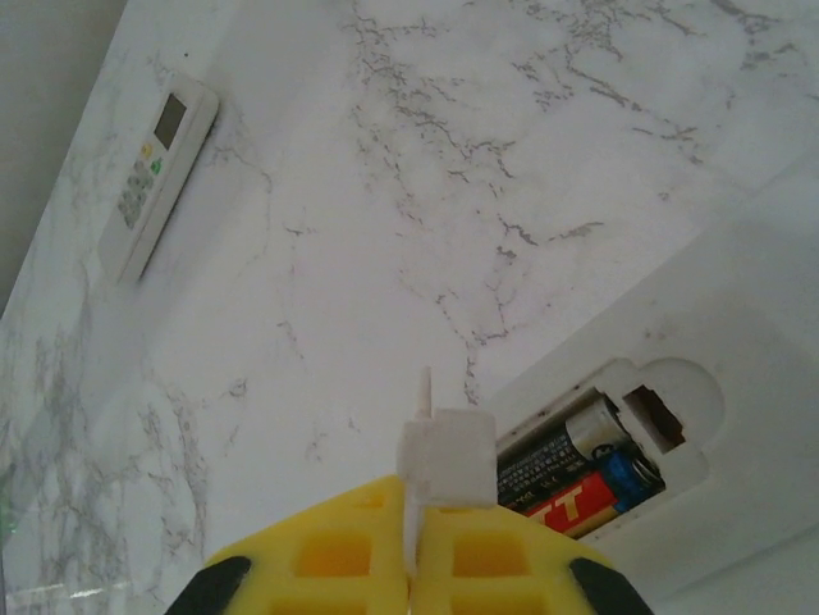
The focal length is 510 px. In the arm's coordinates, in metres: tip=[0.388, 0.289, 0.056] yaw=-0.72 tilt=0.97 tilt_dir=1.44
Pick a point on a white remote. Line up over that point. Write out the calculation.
White remote: pixel (768, 347)
Spot straight below the gripper: (518, 501)
Gap right in the image ≈ 0.058 m
Gap up in the image ≈ 0.025 m
Image right, in the arm's axes = (cos(yaw), sin(yaw)) = (cos(-0.72), sin(-0.72)) = (0.752, -0.659)
Image up, in the arm's axes = (-sin(yaw), cos(yaw)) = (0.659, 0.752)
Move = gap right × image right + gap up × image up = 0.058 × (0.752, -0.659) + 0.025 × (0.659, 0.752) = (0.060, -0.019) m
Target = tip + move = (0.388, 0.289) + (0.060, -0.019) = (0.448, 0.270) m
Length of the move = √(0.060² + (-0.019)²) = 0.063 m
Lined up before moving (within 0.02 m)? 0.063 ≥ 0.02, so no
